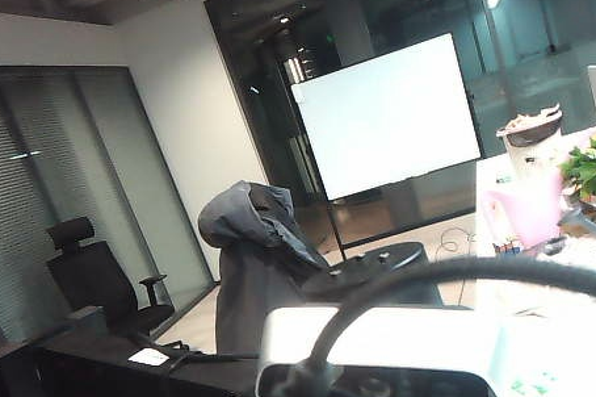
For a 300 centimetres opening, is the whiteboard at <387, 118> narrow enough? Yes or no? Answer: yes
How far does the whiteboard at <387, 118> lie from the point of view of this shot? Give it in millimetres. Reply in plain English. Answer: In camera coordinates, the whiteboard at <387, 118> has a depth of 4374 millimetres.
